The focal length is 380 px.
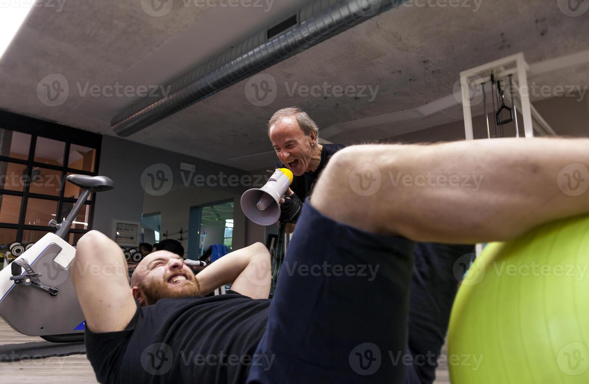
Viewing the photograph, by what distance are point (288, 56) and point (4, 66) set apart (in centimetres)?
355

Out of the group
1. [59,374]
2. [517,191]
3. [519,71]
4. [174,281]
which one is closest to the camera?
[517,191]

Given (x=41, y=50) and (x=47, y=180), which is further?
(x=47, y=180)

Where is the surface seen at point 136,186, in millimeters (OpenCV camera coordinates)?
(-3059, -110, 7449)

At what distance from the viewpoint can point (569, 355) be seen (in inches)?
20.7

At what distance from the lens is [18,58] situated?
4.50 meters

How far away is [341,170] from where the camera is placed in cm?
60

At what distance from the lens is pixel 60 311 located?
272 cm

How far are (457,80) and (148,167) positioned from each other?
5.79m

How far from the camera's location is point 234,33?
4207 millimetres

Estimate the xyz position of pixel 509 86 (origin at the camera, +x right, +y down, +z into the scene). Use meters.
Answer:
(2.18, -1.07, 3.91)

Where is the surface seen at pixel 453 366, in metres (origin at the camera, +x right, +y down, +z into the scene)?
(0.30, 0.33, 0.72)

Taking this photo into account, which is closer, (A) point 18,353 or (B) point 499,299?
(B) point 499,299

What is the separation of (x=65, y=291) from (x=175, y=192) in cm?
861

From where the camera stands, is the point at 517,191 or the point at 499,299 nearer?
the point at 517,191

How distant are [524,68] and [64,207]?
22.7 feet

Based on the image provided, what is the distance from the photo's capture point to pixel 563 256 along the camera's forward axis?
0.58 m

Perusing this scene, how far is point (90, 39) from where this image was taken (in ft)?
13.4

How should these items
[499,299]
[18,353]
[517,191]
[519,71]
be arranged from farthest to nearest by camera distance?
1. [519,71]
2. [18,353]
3. [499,299]
4. [517,191]

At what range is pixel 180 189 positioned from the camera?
1095cm

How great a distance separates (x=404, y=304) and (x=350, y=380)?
5.9 inches

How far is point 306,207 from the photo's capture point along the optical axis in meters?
0.64

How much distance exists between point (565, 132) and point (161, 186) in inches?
298
